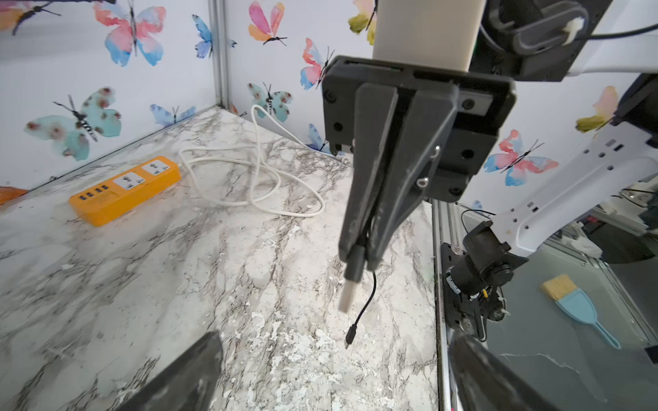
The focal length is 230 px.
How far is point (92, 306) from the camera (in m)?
0.301
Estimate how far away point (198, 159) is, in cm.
53.3
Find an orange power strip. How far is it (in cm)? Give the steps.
Location: (115, 196)
Edges: (119, 174), (134, 207)
Apparent span = √((134 - 119)² + (207 - 174)²) = 36 px
Actual span ≈ 6.1 cm
Distance = focal length · actual span / apparent span = 230 · 6.1 / 36 = 39.0 cm
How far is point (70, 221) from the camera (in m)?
0.365
